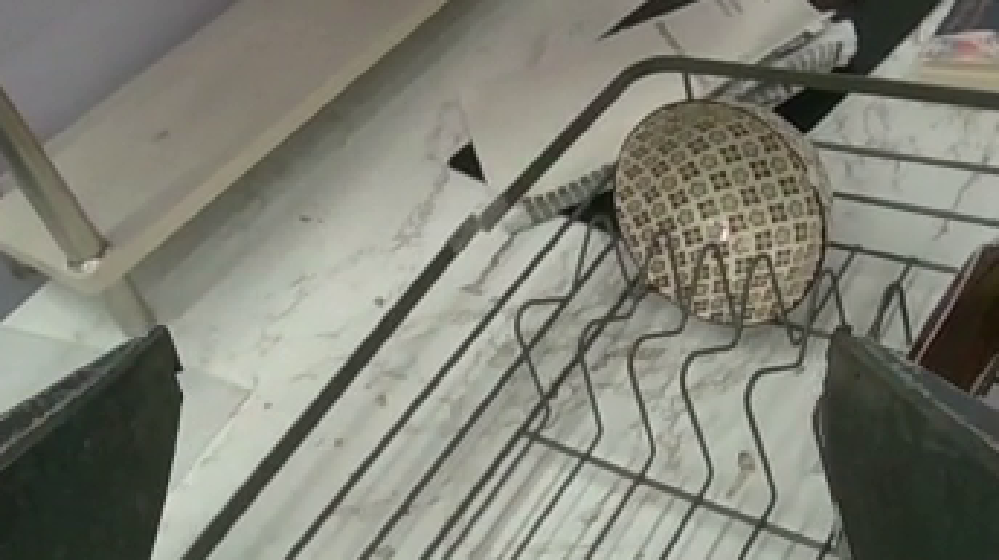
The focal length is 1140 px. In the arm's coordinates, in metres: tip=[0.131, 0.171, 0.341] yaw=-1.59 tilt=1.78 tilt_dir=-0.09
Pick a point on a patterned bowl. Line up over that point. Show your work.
Patterned bowl: at (721, 187)
Where the gripper would land: below the picture
Offset right in the picture ≈ 0.034 m
Offset up in the picture ≈ 0.336 m
Picture right, in the arm's axes = (cos(yaw), sin(yaw)) = (cos(-1.59), sin(-1.59)) = (-0.019, -1.000)
Picture up, in the arm's axes = (-sin(yaw), cos(yaw)) = (1.000, -0.019)
Move = offset right × picture right + offset up × picture up = 0.034 × (-0.019, -1.000) + 0.336 × (1.000, -0.019) = (0.335, -0.040) m
Target = tip + move = (0.131, 0.171) + (0.335, -0.040) = (0.466, 0.131) m
Distance to move = √(0.335² + (-0.040)²) = 0.337 m
Lined up already (within 0.02 m)? 0.337 ≥ 0.02, so no
